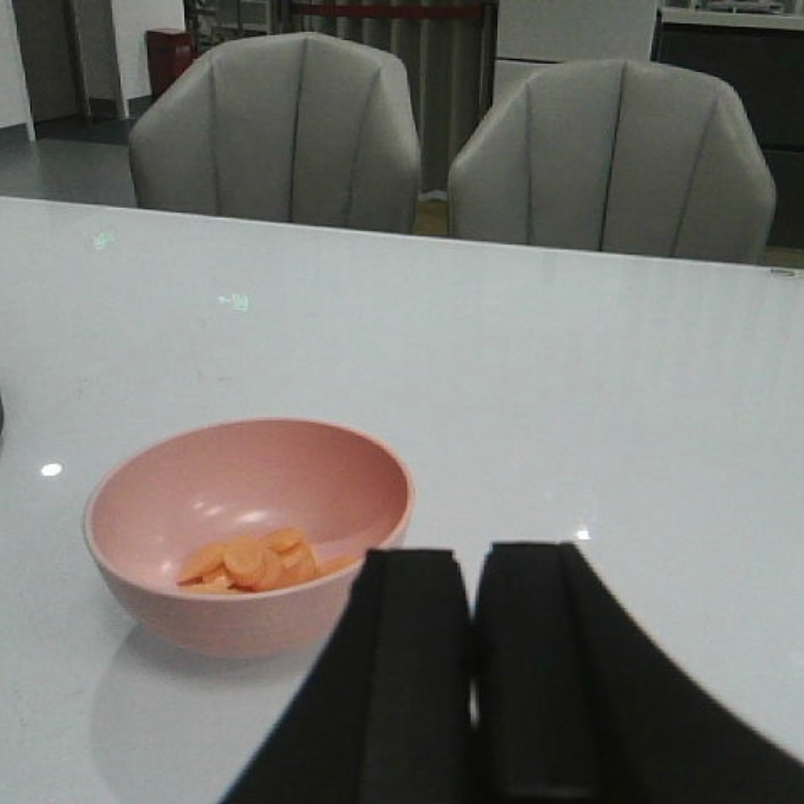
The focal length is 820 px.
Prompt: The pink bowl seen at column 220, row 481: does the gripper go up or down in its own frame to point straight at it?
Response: down

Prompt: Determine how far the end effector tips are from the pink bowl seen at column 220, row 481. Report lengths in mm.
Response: 314

